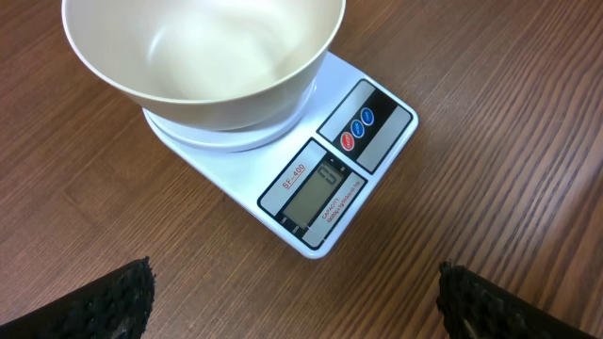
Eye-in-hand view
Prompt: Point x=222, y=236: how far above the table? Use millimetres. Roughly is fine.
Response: Its height is 0 mm.

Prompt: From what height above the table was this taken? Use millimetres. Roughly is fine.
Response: The camera is at 238 mm.

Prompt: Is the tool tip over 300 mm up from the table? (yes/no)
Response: No

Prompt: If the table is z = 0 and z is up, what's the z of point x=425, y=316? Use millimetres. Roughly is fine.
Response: Its height is 0 mm.

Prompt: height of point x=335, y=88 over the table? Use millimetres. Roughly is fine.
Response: It's 24 mm up.

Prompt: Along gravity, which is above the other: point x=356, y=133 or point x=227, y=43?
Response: Point x=227, y=43 is higher.

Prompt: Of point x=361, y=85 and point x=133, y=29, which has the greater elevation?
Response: It's point x=133, y=29.

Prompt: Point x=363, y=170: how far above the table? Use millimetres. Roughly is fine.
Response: It's 18 mm up.

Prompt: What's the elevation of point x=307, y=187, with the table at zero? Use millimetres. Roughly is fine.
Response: Its height is 21 mm.

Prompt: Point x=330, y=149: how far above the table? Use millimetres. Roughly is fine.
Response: Its height is 21 mm.

